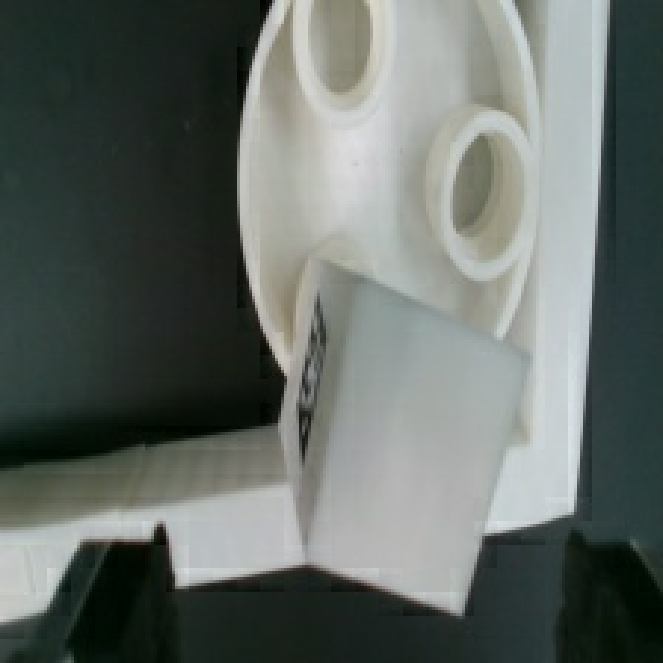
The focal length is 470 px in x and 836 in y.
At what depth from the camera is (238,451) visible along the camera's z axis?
188 millimetres

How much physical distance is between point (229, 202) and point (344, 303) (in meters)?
0.10

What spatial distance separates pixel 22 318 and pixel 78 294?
0.02 meters

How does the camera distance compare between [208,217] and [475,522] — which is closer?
[475,522]

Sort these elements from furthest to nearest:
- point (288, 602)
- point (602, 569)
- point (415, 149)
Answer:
point (288, 602) → point (415, 149) → point (602, 569)

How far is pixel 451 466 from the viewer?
91mm

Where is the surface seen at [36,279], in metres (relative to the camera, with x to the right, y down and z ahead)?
(-0.116, -0.010, 0.182)

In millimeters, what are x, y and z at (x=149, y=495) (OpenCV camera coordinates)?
(-69, 36, 175)

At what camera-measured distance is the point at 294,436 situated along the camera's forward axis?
12.6 cm

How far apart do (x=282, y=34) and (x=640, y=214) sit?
15.1 cm

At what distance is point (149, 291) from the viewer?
185 millimetres

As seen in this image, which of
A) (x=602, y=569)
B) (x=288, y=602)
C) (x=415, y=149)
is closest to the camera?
(x=602, y=569)

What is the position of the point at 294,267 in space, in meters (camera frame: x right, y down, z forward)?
(-0.016, -0.012, 0.174)

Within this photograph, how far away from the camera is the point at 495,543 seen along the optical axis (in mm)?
217

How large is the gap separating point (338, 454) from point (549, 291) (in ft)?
0.35

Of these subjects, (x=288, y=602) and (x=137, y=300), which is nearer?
(x=137, y=300)

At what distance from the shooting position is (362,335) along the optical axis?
8.4 centimetres

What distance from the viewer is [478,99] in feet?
0.56

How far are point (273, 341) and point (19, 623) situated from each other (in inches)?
5.75

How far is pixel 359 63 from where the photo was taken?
0.548 ft

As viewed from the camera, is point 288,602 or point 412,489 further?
point 288,602

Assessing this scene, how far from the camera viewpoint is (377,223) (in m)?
0.18
